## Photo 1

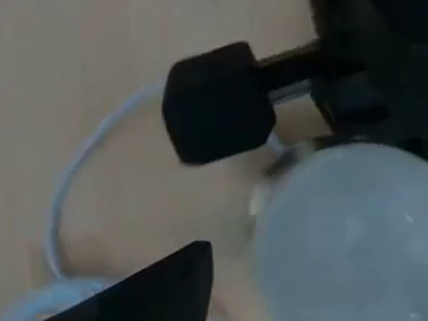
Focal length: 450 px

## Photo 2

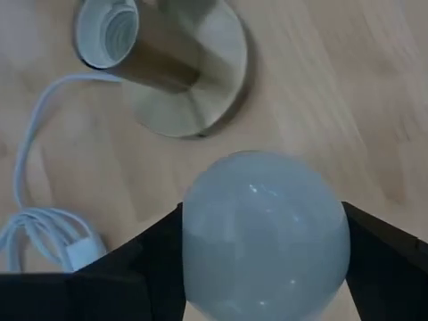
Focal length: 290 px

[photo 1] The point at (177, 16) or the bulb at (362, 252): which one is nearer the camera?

The bulb at (362, 252).

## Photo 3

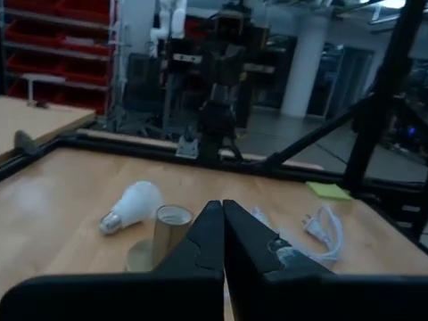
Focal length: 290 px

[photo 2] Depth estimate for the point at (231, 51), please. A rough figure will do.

190 millimetres.

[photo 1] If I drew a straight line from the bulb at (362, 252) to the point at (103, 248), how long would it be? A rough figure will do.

193 millimetres.

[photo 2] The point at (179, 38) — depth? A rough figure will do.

170 millimetres.

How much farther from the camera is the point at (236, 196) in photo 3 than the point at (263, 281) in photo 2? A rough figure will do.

506 millimetres.

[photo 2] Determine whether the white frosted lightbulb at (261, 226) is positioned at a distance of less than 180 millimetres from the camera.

Yes.

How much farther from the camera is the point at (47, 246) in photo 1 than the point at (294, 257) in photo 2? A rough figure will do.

192 millimetres.

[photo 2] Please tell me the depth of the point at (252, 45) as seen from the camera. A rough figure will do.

191 millimetres.

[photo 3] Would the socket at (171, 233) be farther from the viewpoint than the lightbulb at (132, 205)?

No.

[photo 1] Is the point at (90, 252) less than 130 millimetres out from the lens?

No.

